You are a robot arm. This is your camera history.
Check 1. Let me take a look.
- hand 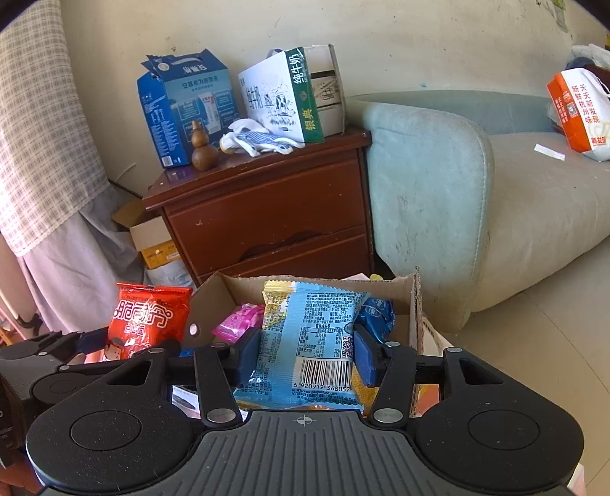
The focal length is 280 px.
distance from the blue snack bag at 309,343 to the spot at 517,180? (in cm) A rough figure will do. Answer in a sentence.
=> Taking depth into account, the blue snack bag at 309,343 and the spot at 517,180 are 66 centimeters apart.
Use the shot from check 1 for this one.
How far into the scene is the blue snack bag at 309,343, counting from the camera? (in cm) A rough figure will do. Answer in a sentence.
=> Relative to the camera, the blue snack bag at 309,343 sits at a depth of 13 centimeters.
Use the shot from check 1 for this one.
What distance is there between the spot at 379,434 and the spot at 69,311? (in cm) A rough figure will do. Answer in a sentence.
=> Measured in 3D, the distance from the spot at 379,434 to the spot at 69,311 is 82 centimeters.
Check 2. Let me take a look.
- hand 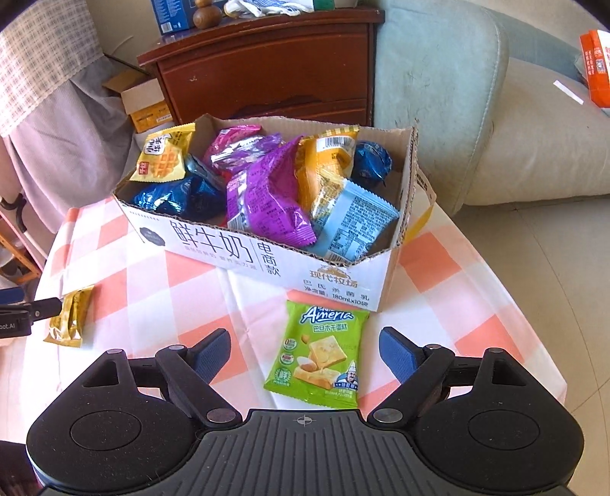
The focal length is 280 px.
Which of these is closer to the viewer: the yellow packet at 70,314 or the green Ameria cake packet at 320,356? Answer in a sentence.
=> Of the yellow packet at 70,314 and the green Ameria cake packet at 320,356, the camera is closer to the green Ameria cake packet.
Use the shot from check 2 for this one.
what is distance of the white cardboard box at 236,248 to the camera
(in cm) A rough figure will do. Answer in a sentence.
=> The estimated depth of the white cardboard box at 236,248 from the camera is 23 centimeters.
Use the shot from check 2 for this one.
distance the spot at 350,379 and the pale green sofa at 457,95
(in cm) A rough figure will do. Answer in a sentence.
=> The spot at 350,379 and the pale green sofa at 457,95 sit about 38 centimeters from each other.
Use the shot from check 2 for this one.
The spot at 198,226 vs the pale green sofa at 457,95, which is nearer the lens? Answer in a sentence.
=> Between the spot at 198,226 and the pale green sofa at 457,95, the one that comes first in depth is the spot at 198,226.
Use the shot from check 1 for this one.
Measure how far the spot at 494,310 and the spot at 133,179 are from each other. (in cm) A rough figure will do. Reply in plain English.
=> Straight-line distance, the spot at 494,310 to the spot at 133,179: 122 centimeters.
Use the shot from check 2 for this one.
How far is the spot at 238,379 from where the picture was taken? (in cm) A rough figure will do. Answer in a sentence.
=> The spot at 238,379 has a depth from the camera of 21 centimeters.
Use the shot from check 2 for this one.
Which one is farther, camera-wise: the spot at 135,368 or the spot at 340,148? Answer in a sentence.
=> Between the spot at 135,368 and the spot at 340,148, the object deeper in the scene is the spot at 340,148.
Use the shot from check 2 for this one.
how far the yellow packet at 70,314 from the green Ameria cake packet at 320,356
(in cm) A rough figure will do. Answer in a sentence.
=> The actual distance between the yellow packet at 70,314 and the green Ameria cake packet at 320,356 is close to 28 centimeters.
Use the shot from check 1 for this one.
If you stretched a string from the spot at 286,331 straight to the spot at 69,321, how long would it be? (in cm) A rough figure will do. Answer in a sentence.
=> The segment joining the spot at 286,331 and the spot at 69,321 has a length of 75 centimeters.
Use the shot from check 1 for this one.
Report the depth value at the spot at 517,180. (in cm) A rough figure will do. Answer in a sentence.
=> The spot at 517,180 sits 50 centimeters from the camera.
